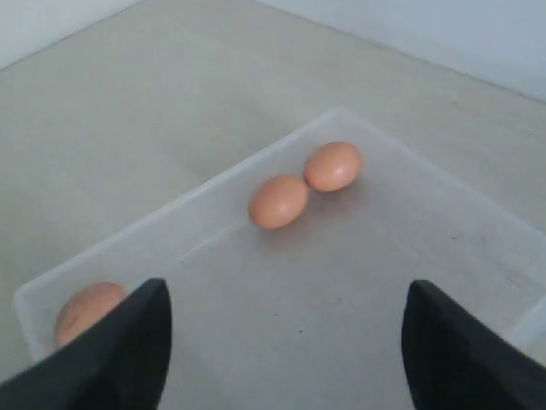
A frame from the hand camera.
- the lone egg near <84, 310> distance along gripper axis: 19.2 centimeters
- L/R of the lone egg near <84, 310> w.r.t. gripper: left
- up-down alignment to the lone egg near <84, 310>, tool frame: down 13.3 centimeters
